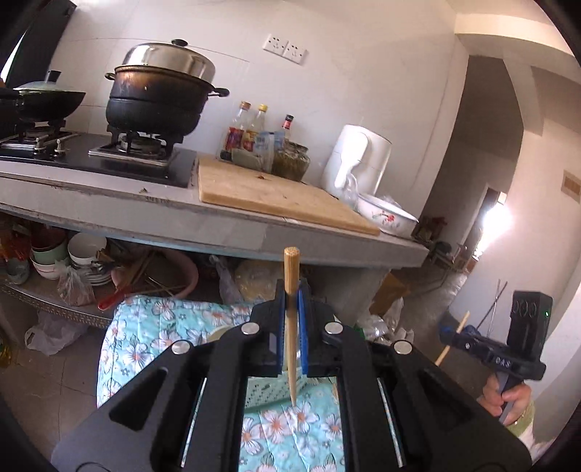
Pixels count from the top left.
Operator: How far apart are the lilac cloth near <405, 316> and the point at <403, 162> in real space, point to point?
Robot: Can't see any lilac cloth.
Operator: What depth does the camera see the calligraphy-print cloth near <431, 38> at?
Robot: Not in this picture.
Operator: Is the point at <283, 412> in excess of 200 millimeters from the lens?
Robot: Yes.
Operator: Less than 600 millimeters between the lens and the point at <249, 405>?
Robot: Yes.
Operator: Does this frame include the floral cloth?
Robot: Yes.
